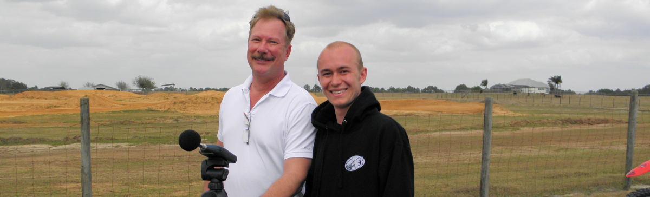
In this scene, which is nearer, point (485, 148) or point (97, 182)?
point (485, 148)

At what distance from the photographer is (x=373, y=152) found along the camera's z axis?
6.60 ft

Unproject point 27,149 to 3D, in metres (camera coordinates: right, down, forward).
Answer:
(-9.35, 1.59, 12.80)

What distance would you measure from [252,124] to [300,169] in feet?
1.23

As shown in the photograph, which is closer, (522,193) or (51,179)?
(522,193)

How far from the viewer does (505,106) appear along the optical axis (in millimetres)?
41375

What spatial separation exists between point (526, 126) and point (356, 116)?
19.8 meters

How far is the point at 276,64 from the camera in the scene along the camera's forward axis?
7.63 ft

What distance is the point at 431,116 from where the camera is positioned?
24594 millimetres

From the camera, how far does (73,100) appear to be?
3684 centimetres

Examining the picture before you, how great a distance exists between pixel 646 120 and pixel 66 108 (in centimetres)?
3902

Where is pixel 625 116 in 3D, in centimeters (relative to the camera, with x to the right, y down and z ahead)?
(1948, 117, 2634)

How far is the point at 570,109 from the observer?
118 ft

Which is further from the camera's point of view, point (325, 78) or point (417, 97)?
point (417, 97)

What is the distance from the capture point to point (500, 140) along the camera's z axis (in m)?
14.6

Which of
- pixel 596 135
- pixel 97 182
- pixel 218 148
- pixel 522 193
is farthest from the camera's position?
pixel 596 135

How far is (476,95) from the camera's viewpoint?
215ft

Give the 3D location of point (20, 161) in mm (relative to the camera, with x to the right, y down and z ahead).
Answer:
(-8067, 1656, 10773)

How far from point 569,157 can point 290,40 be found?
10831 mm

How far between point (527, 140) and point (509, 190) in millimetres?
8771

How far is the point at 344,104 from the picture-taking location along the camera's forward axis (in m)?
2.14

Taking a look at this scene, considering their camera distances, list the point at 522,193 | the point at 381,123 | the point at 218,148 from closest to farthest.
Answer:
1. the point at 218,148
2. the point at 381,123
3. the point at 522,193

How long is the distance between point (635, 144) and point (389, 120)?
14100 mm
